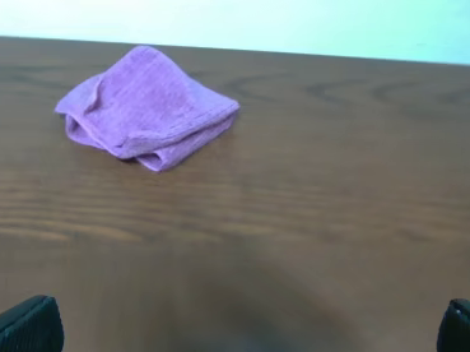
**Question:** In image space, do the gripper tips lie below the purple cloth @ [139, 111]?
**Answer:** Yes.

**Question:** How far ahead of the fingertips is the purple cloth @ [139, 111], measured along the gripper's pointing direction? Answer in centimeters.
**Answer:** 34.6 centimeters along the approach axis.

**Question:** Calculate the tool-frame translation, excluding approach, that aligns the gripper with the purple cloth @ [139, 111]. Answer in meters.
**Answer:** It's 0.113 meters left and 0.062 meters down in the gripper's frame.

